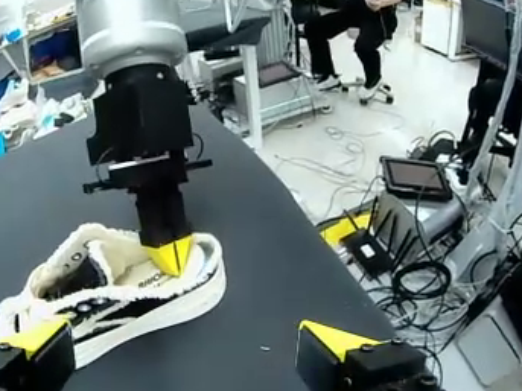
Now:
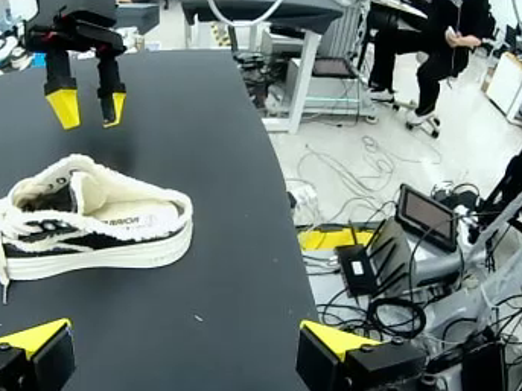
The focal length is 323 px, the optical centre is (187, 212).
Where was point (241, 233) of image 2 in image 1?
[270, 252]
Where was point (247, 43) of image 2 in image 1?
[188, 78]
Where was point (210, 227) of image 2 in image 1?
[240, 260]
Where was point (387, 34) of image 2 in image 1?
[313, 23]
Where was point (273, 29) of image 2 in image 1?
[207, 56]
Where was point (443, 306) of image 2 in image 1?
[460, 252]
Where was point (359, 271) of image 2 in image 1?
[371, 253]
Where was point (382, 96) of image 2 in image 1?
[329, 83]
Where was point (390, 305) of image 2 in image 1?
[411, 272]
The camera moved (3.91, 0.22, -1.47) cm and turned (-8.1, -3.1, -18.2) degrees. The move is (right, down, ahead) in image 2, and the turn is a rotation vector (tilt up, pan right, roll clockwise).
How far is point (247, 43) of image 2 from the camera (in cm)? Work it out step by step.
In image 1: (188, 78)
Lens distortion: too large to triangulate
Estimated depth ~ 217.9 cm
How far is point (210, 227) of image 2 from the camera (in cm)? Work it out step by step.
In image 1: (240, 260)
Lens distortion: small
Without the rotation = (240, 260) rotated by (8.1, 3.1, 18.2) degrees = (246, 232)
Parallax in x = 246 - 210 = 36 px
Pixels from centre = 246 - 187 = 59 px
Depth = (focal length * move right - pixels from centre * move ahead) / parallax = (323 * 3.91 - 59 * (-1.47)) / 36 = (1262.93 - (-86.73)) / 36 = 1349.66 / 36 = 37.5 cm
